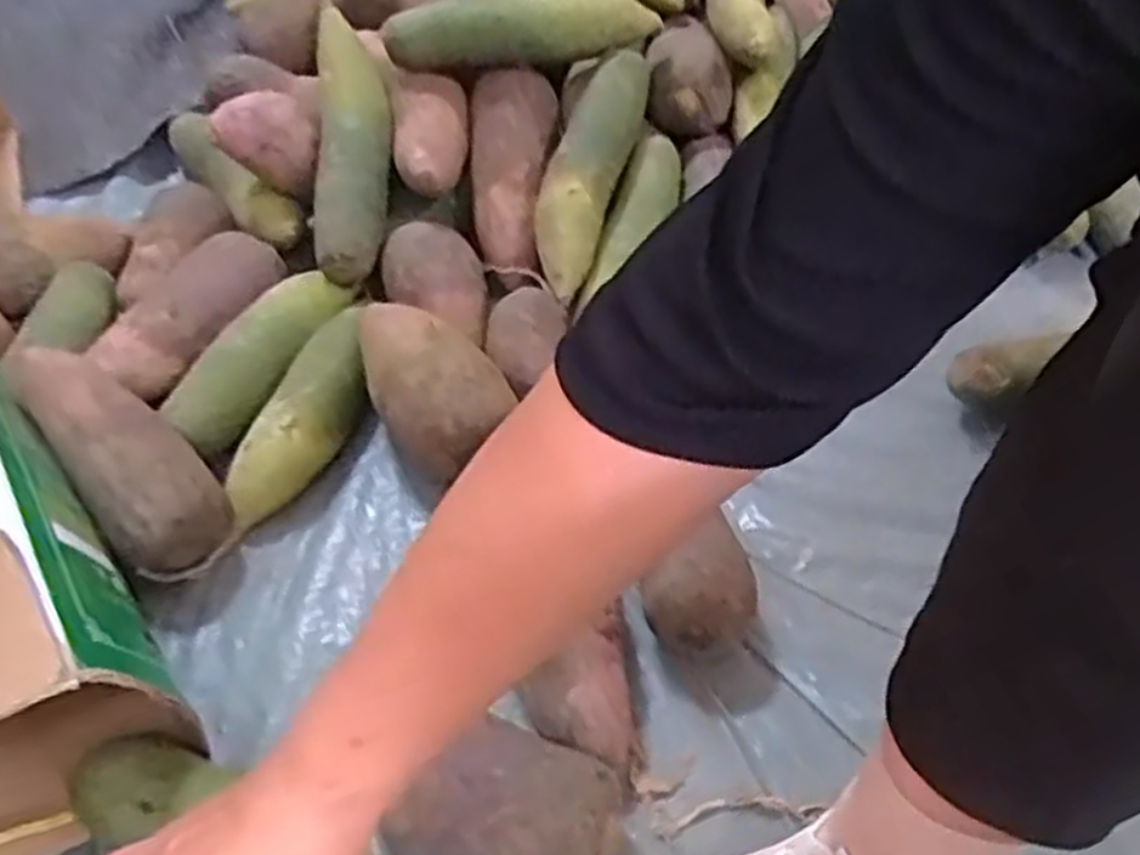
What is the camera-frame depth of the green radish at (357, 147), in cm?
72.3
